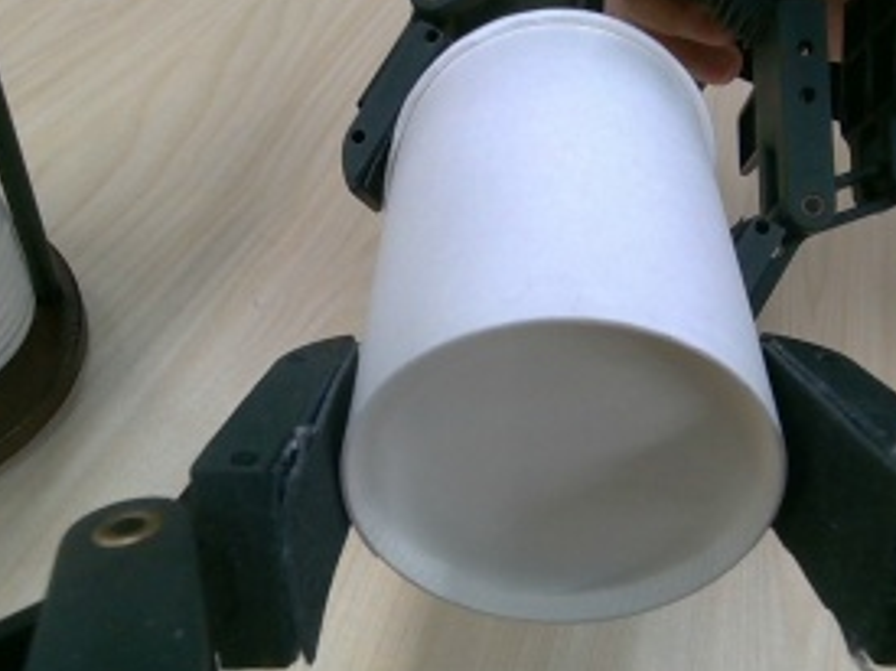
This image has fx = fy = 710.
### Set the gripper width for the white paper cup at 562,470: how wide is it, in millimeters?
About 47 mm.

